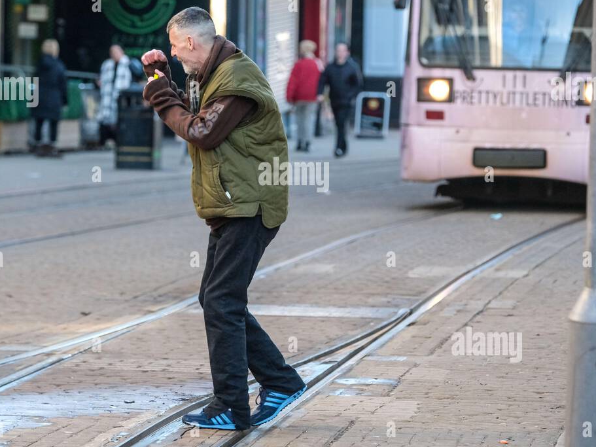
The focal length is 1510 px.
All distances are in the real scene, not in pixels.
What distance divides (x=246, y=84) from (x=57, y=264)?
6.31 m

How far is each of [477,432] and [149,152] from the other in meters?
16.3

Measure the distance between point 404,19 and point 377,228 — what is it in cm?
2683

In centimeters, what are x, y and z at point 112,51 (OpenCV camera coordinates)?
(-308, -286, 2513)

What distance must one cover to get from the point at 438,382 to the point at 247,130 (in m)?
2.00

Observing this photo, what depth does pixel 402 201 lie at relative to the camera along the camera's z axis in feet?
59.7

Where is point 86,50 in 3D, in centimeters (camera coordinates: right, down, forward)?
(-421, -346, 3011)

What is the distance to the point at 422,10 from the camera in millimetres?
16165

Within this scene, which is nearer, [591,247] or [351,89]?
[591,247]

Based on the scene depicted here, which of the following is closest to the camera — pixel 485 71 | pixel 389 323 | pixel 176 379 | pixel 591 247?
pixel 591 247

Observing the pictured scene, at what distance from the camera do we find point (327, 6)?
3956 centimetres

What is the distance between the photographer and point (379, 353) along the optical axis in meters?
8.49

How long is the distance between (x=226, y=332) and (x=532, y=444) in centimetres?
137

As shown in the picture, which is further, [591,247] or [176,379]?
[176,379]

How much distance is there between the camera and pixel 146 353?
8.61 meters

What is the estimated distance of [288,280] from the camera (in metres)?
11.5

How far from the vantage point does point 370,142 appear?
3308 cm

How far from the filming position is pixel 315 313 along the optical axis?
10.0m

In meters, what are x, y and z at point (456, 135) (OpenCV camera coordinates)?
(1.67, -0.93, 15.95)

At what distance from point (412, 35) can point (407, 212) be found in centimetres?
195

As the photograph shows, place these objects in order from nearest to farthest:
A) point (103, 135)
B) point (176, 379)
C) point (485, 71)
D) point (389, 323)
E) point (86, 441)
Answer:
point (86, 441), point (176, 379), point (389, 323), point (485, 71), point (103, 135)

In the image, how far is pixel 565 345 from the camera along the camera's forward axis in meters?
8.69

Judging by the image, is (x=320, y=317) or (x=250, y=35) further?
(x=250, y=35)
